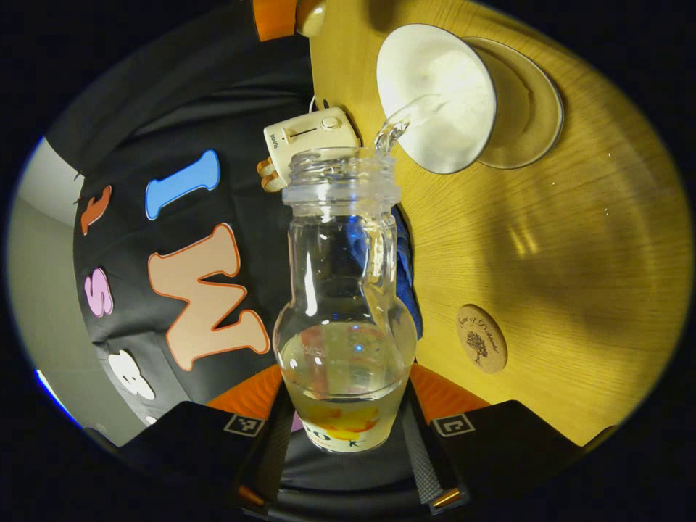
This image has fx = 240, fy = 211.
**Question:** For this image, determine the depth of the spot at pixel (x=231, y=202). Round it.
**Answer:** Approx. 49 cm

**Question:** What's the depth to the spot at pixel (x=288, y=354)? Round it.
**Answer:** Approx. 8 cm

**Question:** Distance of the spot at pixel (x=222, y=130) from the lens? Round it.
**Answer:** Approx. 46 cm

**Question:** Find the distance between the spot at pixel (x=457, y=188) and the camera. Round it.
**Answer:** Approx. 19 cm

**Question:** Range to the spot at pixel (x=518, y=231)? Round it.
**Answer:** Approx. 13 cm

